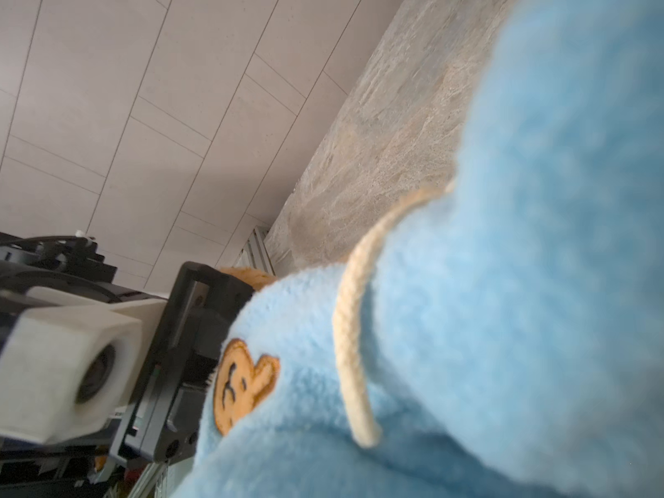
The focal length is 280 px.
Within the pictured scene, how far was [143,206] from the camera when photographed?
0.608 metres

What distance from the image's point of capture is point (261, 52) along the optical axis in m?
0.551

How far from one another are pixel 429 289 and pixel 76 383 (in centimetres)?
9.8

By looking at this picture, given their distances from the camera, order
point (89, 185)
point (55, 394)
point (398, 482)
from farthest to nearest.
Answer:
point (89, 185), point (55, 394), point (398, 482)

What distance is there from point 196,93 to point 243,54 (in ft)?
0.360

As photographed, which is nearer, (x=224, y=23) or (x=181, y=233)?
(x=224, y=23)

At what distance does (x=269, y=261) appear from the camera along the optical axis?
1.931 ft

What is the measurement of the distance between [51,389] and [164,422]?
70mm

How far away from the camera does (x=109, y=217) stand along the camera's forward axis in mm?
597

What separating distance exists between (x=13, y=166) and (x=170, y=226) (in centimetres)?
24.7

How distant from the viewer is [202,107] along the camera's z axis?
0.561m

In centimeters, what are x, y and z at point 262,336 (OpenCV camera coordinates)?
(-2.0, 2.4, 7.9)

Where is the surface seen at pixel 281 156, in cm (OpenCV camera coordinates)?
(-11.4, -19.2, 65.1)

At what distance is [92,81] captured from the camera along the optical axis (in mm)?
495

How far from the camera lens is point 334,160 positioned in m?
0.523

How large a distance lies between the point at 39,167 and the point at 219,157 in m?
0.297

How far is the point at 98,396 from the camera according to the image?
9.0 centimetres

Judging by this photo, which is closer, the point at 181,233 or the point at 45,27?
the point at 45,27

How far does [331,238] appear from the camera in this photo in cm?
44.6

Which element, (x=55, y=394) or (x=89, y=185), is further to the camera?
(x=89, y=185)

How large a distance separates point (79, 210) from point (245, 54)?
428 mm

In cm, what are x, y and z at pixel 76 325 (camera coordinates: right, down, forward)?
(-7.4, 2.1, 8.2)

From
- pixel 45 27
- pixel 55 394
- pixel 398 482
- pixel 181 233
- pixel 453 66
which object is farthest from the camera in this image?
pixel 181 233
